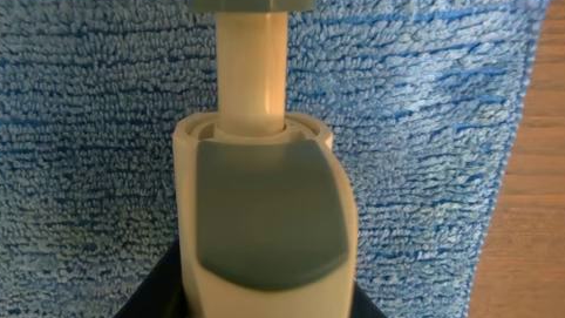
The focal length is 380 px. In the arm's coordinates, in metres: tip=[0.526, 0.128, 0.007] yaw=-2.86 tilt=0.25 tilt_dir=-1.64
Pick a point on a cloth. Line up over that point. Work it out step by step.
Cloth: at (22, 142)
Going straight down, the gripper lands at: (237, 238)
Error right in the image ≈ -0.055 m
Error up in the image ≈ 0.028 m
Image right, in the arm's axes = (cos(yaw), sin(yaw)) = (cos(-2.86), sin(-2.86)) = (-0.961, -0.278)
Image up, in the arm's axes = (-sin(yaw), cos(yaw)) = (0.278, -0.961)
Move = error right · image right + error up · image up = -0.055 · (-0.961, -0.278) + 0.028 · (0.278, -0.961) = (0.061, -0.012) m
Target = tip + move = (0.526, 0.128) + (0.061, -0.012) = (0.587, 0.116) m
Length of the move = √(0.061² + (-0.012)²) = 0.062 m
Lined up before moving (within 0.02 m)? 0.062 ≥ 0.02, so no
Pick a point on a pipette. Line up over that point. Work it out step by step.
Pipette: at (266, 215)
Going straight down, the gripper lands at: (237, 238)
Error right in the image ≈ 0.004 m
Error up in the image ≈ 0.029 m
Image right, in the arm's axes = (cos(yaw), sin(yaw)) = (cos(-2.86), sin(-2.86)) = (-0.961, -0.278)
Image up, in the arm's axes = (-sin(yaw), cos(yaw)) = (0.278, -0.961)
Move = error right · image right + error up · image up = 0.004 · (-0.961, -0.278) + 0.029 · (0.278, -0.961) = (0.004, -0.029) m
Target = tip + move = (0.526, 0.128) + (0.004, -0.029) = (0.530, 0.099) m
Length of the move = √(0.004² + (-0.029)²) = 0.029 m
Lined up before moving (within 0.02 m)? 0.029 ≥ 0.02, so no
